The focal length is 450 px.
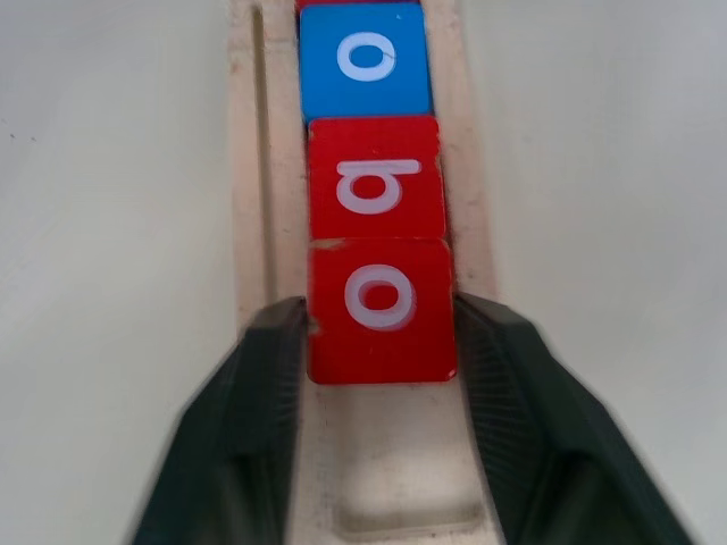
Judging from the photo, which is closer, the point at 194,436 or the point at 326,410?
the point at 194,436

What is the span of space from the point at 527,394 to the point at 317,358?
1.73 inches

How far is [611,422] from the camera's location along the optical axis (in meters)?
0.07

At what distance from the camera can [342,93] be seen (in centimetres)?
11.2

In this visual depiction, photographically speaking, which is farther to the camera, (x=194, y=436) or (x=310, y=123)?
(x=310, y=123)

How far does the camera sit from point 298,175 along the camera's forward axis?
110 millimetres

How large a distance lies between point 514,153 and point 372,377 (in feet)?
0.27

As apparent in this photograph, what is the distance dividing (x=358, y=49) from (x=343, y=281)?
0.203 ft

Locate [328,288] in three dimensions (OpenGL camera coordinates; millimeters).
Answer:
(-6, -4, -94)

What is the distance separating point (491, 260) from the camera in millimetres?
111

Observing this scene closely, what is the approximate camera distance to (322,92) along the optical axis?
11.2 centimetres

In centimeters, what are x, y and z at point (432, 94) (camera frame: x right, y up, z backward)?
(2.0, 4.6, -11.7)

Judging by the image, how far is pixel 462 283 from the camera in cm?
11.0

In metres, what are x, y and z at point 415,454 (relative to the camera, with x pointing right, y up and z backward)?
(0.013, -0.041, -0.101)

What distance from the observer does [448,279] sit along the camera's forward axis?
0.307 feet

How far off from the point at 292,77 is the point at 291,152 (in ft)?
0.07

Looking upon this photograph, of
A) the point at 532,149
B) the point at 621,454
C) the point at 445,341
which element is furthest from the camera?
the point at 532,149

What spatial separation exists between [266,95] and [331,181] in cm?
3.9

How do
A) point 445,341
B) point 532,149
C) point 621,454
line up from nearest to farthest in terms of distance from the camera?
point 621,454
point 445,341
point 532,149

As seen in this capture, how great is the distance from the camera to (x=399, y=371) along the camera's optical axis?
9.1cm

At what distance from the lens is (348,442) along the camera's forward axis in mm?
100

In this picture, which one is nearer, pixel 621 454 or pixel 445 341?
pixel 621 454

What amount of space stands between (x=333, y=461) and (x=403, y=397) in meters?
0.02
